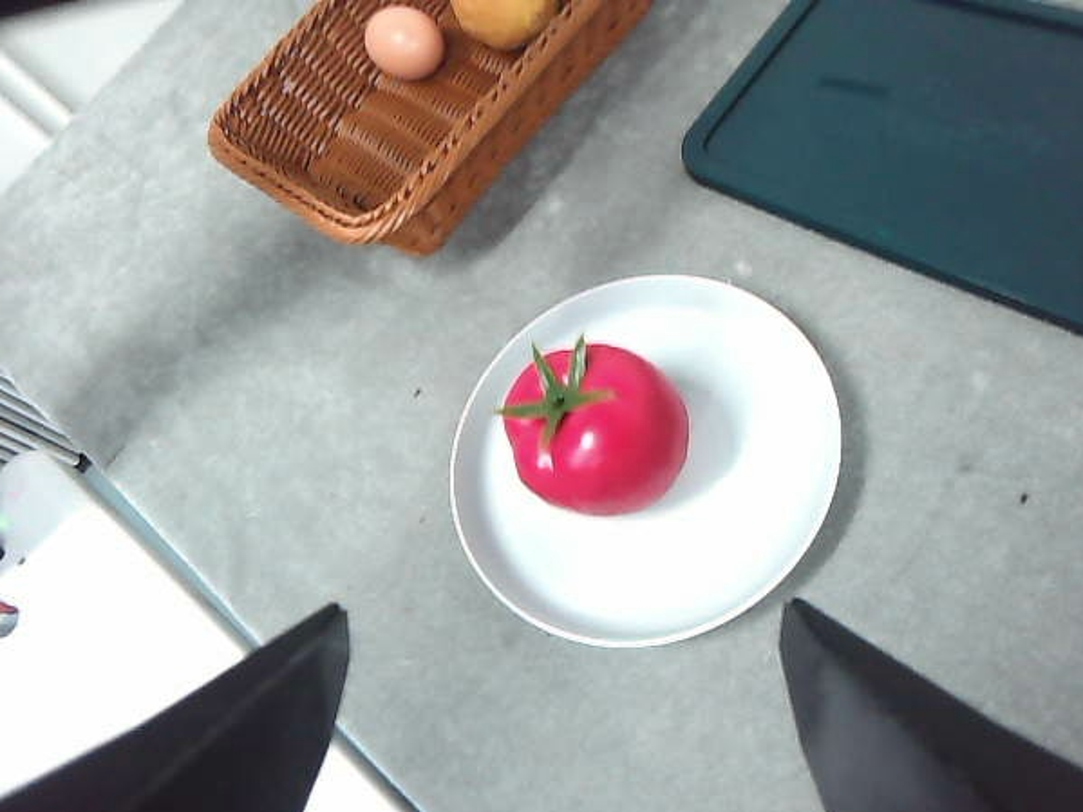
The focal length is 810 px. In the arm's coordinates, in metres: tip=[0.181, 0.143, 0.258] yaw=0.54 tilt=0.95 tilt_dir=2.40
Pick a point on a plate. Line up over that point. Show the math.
Plate: at (660, 574)
Where the gripper would land: (784, 796)
Offset right in the picture: about -0.041 m
Offset up in the picture: about 0.091 m
Picture right, in the arm's axes = (cos(yaw), sin(yaw)) = (cos(0.54), sin(0.54)) = (0.858, 0.514)
Picture up, in the arm's axes = (-sin(yaw), cos(yaw)) = (-0.514, 0.858)
Move = offset right * picture right + offset up * picture up = -0.041 * (0.858, 0.514) + 0.091 * (-0.514, 0.858) = (-0.082, 0.057) m
Target = tip + move = (0.181, 0.143) + (-0.082, 0.057) = (0.099, 0.200) m
Distance to move = sqrt((-0.082)^2 + 0.057^2) = 0.100 m
Lined up before the move (within 0.02 m)? 0.100 >= 0.02, so no
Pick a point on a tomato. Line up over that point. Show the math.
Tomato: at (595, 420)
Where the gripper would land: (784, 796)
Offset right in the picture: about -0.048 m
Offset up in the picture: about 0.136 m
Picture right, in the arm's axes = (cos(yaw), sin(yaw)) = (cos(0.54), sin(0.54)) = (0.858, 0.514)
Picture up, in the arm's axes = (-sin(yaw), cos(yaw)) = (-0.514, 0.858)
Move = offset right * picture right + offset up * picture up = -0.048 * (0.858, 0.514) + 0.136 * (-0.514, 0.858) = (-0.111, 0.092) m
Target = tip + move = (0.181, 0.143) + (-0.111, 0.092) = (0.070, 0.235) m
Distance to move = sqrt((-0.111)^2 + 0.092^2) = 0.144 m
Lined up before the move (within 0.02 m)? 0.144 >= 0.02, so no
